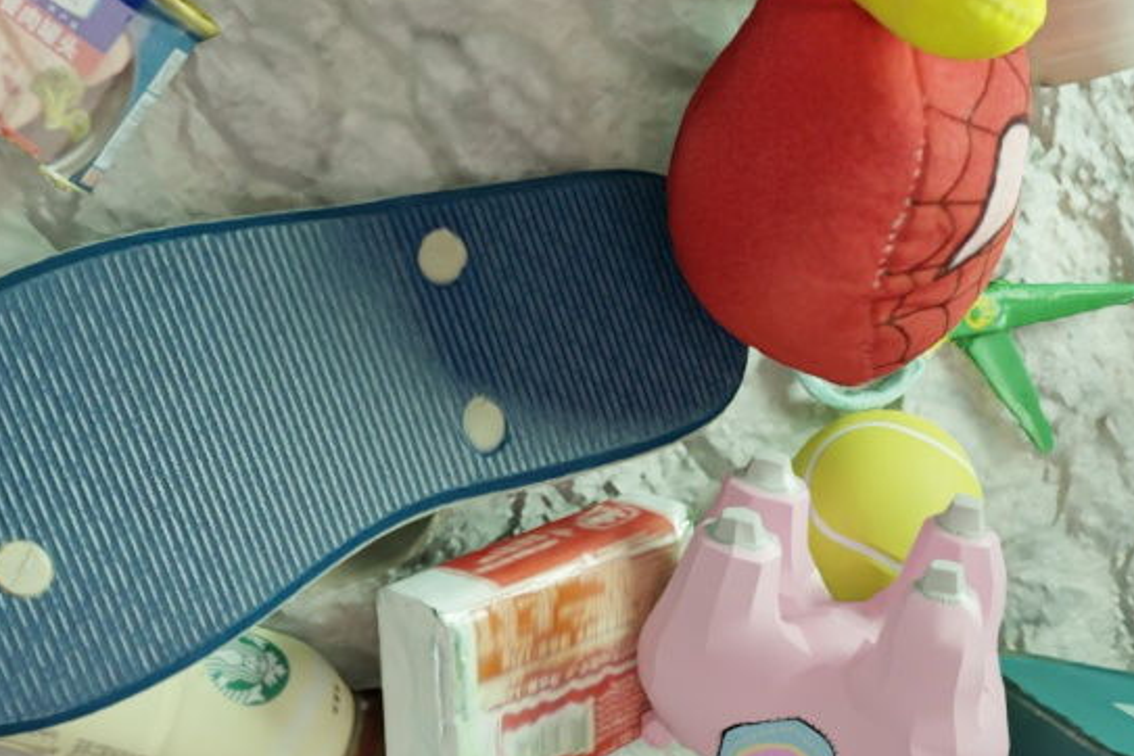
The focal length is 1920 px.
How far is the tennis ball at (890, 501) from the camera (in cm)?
61.8
